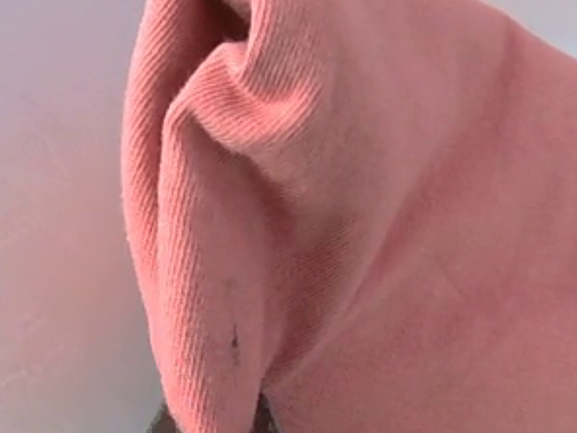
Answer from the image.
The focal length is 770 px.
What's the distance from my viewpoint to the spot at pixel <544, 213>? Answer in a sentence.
The camera sees the spot at pixel <544, 213> at a depth of 17.2 centimeters.
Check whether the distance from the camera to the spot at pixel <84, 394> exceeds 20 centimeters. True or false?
true
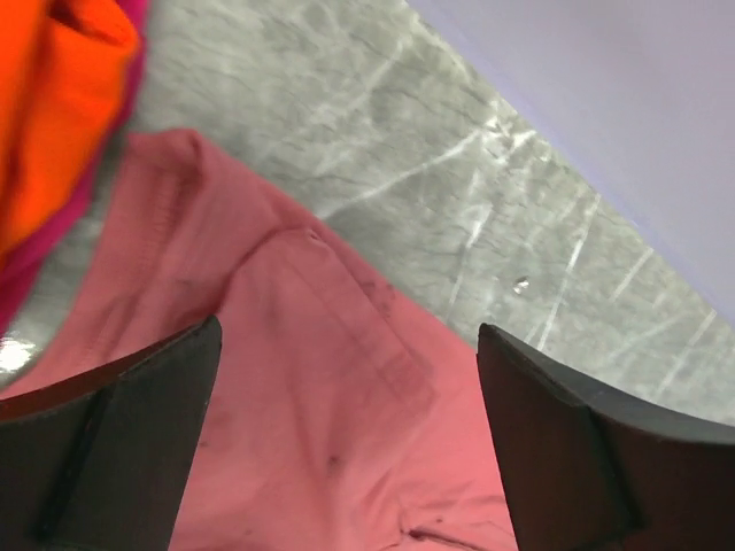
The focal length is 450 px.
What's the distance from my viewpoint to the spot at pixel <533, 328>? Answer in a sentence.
The camera sees the spot at pixel <533, 328> at a depth of 33.2 centimeters.
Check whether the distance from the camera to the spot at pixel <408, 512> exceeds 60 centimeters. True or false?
false
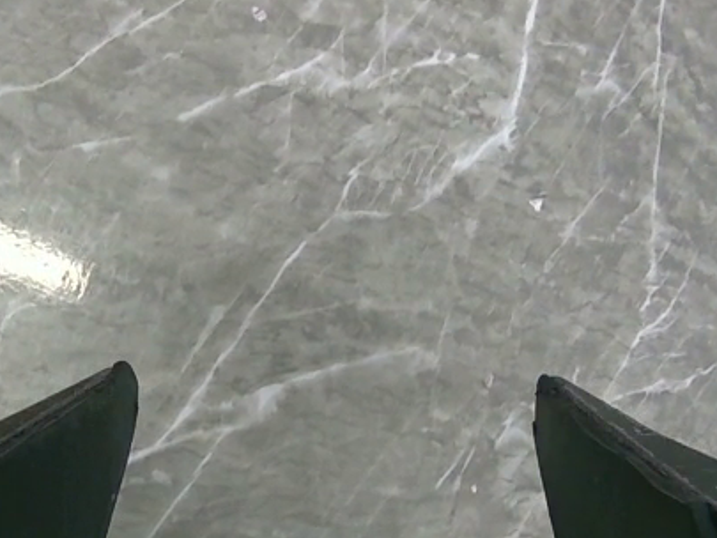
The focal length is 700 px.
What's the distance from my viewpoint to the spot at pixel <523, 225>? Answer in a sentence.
The camera sees the spot at pixel <523, 225> at a depth of 38.2 centimeters.
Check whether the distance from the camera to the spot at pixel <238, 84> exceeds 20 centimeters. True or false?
true
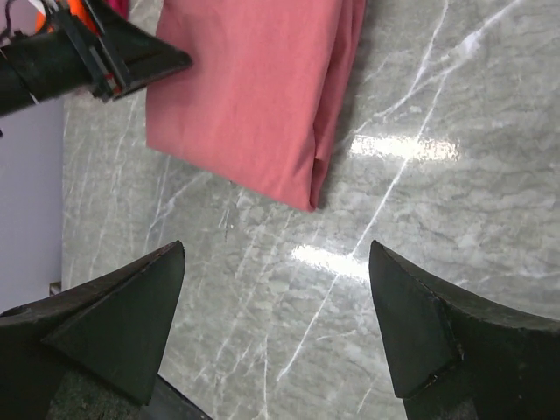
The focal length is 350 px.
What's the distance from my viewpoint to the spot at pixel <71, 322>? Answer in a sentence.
The camera sees the spot at pixel <71, 322> at a depth of 7.2 centimeters.
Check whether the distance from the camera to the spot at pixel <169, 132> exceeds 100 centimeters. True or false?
false
